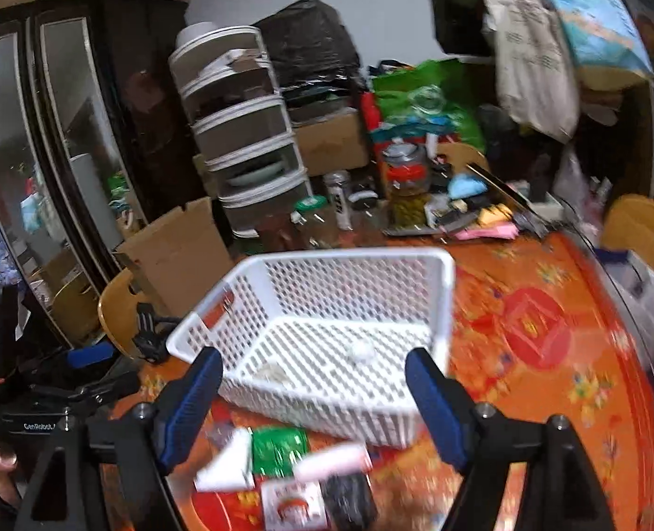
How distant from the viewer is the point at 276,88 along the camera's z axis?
576 millimetres

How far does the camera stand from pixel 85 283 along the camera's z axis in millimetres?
818

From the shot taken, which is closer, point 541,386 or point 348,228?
point 541,386

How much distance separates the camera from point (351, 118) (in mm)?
896

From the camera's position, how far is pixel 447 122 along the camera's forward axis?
0.852 meters

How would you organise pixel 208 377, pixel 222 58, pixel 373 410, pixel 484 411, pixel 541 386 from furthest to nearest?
pixel 222 58 → pixel 541 386 → pixel 373 410 → pixel 208 377 → pixel 484 411

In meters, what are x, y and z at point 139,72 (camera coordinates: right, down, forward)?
(-0.712, -0.760, 0.749)

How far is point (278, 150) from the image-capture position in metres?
0.616

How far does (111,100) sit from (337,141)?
838mm

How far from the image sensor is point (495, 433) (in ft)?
0.208

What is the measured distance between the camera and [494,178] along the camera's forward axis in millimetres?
548

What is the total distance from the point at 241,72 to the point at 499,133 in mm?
903

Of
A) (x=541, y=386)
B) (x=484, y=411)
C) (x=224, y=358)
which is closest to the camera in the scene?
(x=484, y=411)

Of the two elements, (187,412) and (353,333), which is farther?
(353,333)

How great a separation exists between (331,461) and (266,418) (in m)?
0.123

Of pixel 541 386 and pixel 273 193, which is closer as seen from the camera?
pixel 541 386

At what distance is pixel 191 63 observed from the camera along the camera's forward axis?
19.23 inches

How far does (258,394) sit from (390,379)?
0.509 feet

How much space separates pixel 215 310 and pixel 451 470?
34.7 centimetres

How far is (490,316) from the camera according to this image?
0.362 meters

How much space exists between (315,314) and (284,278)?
0.239ft

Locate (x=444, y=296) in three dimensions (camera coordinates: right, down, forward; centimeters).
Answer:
(10.9, 2.8, 24.9)

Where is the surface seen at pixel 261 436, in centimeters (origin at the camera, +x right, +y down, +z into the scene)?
(-7.2, 19.3, 27.8)
